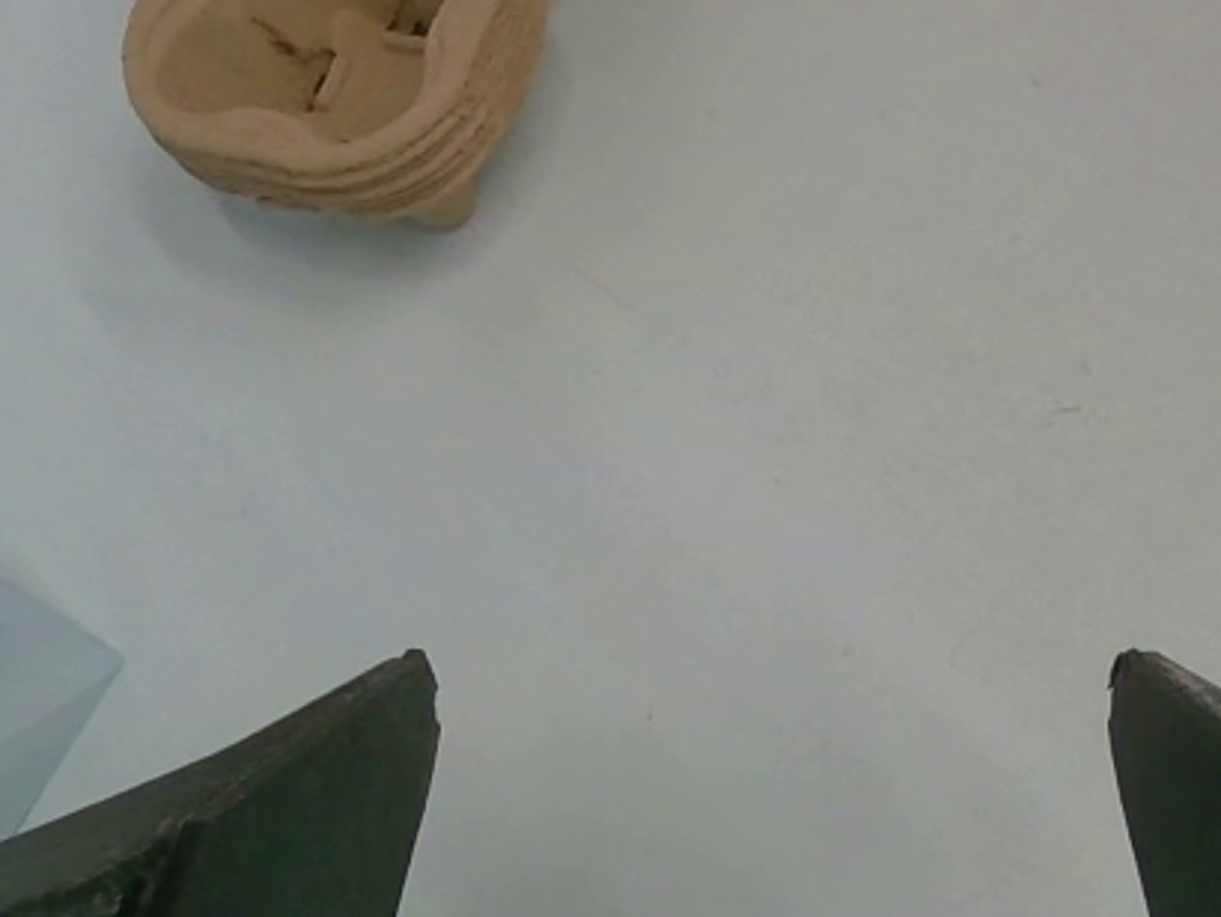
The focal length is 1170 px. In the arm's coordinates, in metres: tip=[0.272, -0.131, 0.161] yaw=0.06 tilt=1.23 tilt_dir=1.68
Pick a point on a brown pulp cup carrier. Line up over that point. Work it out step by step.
Brown pulp cup carrier: pixel (338, 28)
Going straight down, the gripper lands at: (866, 823)
Offset right in the image ≈ -0.152 m
Offset up in the image ≈ 0.240 m
Image right, in the arm's axes = (cos(yaw), sin(yaw)) = (cos(0.06), sin(0.06)) = (0.998, 0.060)
Image up, in the arm's axes = (-sin(yaw), cos(yaw)) = (-0.060, 0.998)
Move = offset right * image right + offset up * image up = -0.152 * (0.998, 0.060) + 0.240 * (-0.060, 0.998) = (-0.166, 0.230) m
Goal = tip + move = (0.272, -0.131) + (-0.166, 0.230) = (0.106, 0.099) m
Distance to move = sqrt((-0.166)^2 + 0.230^2) = 0.284 m
Lined up before the move (within 0.02 m)? 0.284 >= 0.02, so no
